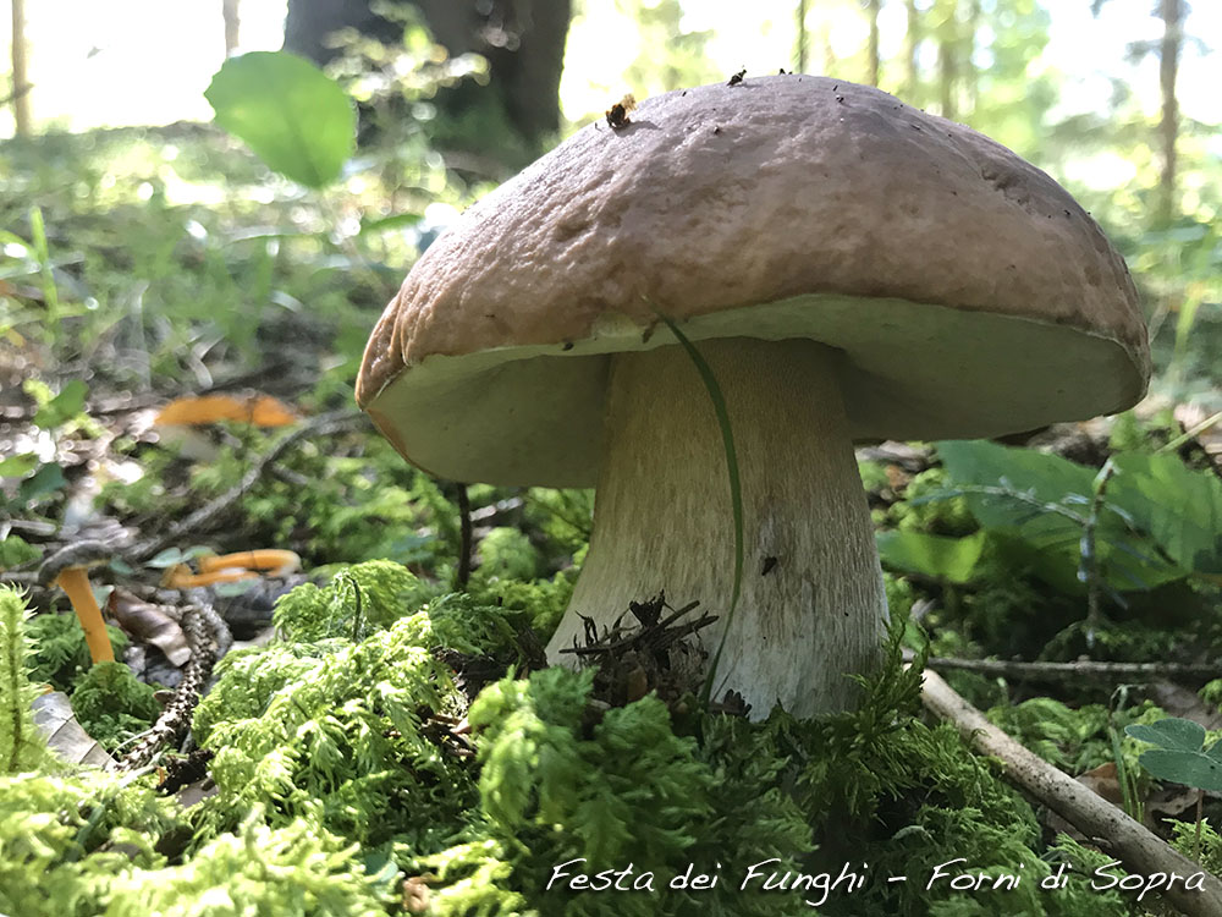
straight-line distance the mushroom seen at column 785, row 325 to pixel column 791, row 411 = 1 inch
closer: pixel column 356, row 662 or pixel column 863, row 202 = pixel column 863, row 202
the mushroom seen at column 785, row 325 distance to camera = 7 inches
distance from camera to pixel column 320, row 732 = 7 inches
